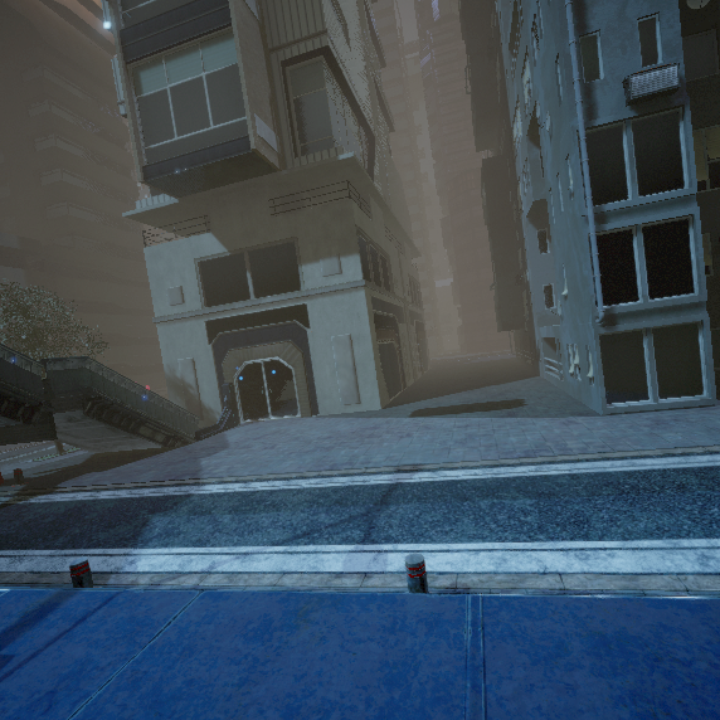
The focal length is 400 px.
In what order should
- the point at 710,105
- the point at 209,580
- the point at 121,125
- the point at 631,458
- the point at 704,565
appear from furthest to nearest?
the point at 121,125 → the point at 710,105 → the point at 631,458 → the point at 209,580 → the point at 704,565

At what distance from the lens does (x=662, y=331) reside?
38.2ft

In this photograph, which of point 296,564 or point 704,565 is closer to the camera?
point 704,565

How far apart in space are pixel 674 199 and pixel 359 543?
41.6 ft

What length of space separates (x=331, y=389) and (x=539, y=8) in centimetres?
1690

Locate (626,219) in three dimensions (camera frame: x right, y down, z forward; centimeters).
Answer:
(783, -410, 1161)

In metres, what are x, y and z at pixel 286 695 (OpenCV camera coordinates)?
(-0.24, 1.12, 1.32)

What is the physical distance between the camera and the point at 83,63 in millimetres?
40125

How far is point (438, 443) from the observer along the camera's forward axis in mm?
11655

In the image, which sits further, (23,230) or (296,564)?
(23,230)

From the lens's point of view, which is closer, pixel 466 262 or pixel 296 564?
pixel 296 564

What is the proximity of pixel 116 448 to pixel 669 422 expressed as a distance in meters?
20.7

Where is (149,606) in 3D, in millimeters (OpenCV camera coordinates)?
(-1033, 1214, 1996)

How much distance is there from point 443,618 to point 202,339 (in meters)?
22.4

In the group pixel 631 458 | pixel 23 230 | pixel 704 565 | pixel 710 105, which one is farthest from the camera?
pixel 23 230

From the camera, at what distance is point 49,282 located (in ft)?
113

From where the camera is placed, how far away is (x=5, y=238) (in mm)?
30760

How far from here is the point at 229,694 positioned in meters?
1.37

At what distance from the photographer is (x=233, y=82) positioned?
17880 millimetres

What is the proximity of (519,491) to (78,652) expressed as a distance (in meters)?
7.28

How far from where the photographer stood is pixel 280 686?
4.48 ft

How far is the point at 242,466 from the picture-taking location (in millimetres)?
12448

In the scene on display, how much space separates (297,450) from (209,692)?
12400mm
